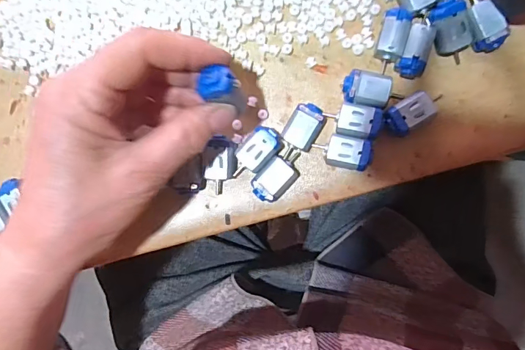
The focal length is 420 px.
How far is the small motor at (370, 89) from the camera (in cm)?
25.7
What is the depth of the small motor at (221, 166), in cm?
26.8
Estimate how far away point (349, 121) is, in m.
0.252
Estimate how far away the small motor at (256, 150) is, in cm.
26.6
